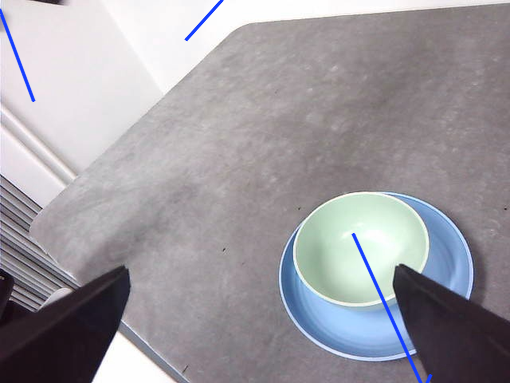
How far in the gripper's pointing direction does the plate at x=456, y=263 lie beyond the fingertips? It's 20.9 cm.
